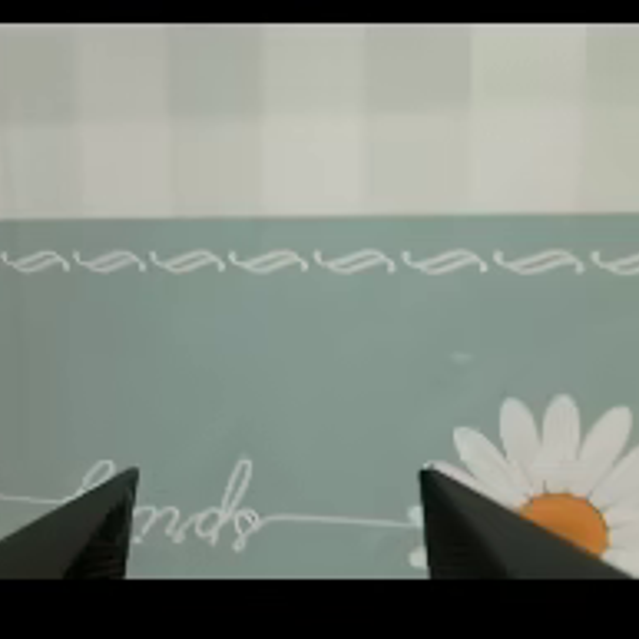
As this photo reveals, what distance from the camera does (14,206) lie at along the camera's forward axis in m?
0.33

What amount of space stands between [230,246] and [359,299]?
5.8cm

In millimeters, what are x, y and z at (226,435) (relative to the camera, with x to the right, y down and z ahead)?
(-41, 51, 332)

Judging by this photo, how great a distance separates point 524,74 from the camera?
0.29 m

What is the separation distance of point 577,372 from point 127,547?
0.649 feet

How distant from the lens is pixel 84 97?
0.32 metres

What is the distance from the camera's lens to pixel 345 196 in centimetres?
30.8

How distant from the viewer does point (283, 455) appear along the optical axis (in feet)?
1.08

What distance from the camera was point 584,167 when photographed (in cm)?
29.4

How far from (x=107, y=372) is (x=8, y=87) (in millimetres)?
129

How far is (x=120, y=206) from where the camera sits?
1.055 ft

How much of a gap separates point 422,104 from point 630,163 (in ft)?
0.26

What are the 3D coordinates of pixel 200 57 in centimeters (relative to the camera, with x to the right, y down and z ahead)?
(-4.8, -10.5, 30.7)

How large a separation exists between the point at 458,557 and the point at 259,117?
0.659 ft

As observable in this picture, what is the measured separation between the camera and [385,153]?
30.3 centimetres

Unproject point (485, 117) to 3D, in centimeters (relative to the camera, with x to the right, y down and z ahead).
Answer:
(6.3, -7.7, 29.6)

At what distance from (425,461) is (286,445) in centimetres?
6.0

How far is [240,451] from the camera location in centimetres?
33.3
